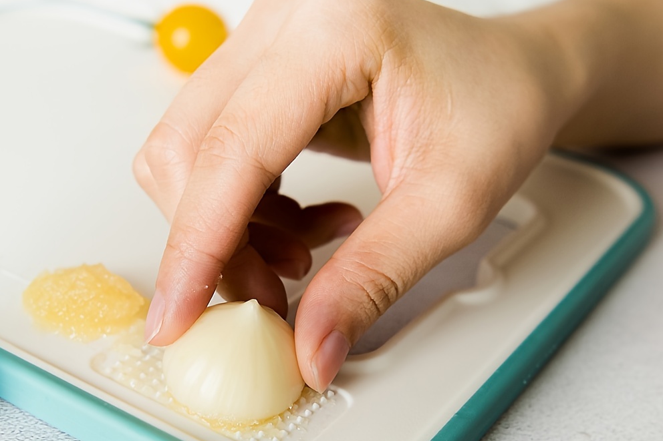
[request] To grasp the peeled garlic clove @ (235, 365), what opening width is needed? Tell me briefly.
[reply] It's about 29 mm across.
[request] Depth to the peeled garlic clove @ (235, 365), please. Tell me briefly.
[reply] Depth: 286 mm.
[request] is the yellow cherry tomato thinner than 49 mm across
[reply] Yes.
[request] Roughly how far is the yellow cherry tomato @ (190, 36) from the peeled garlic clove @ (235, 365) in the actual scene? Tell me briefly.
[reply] I'd say 206 mm.
